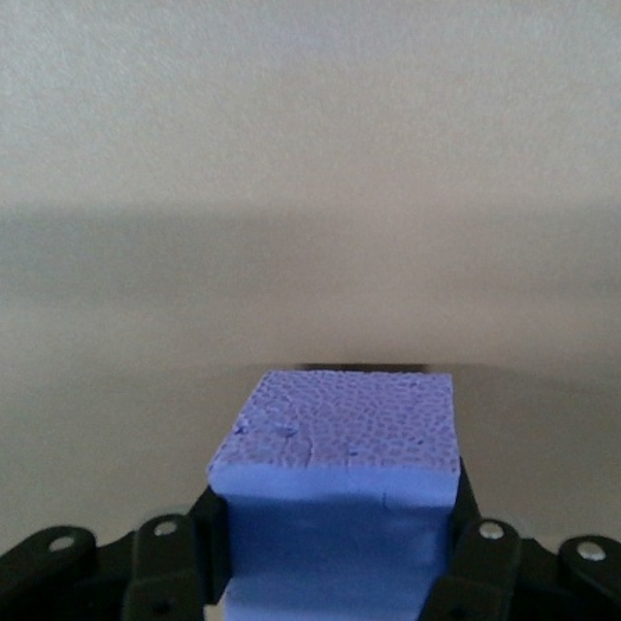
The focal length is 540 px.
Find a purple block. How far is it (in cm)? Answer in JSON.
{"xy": [334, 468], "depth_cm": 12.3}
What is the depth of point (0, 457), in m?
0.198
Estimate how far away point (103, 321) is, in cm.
18.3
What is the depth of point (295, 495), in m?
0.124
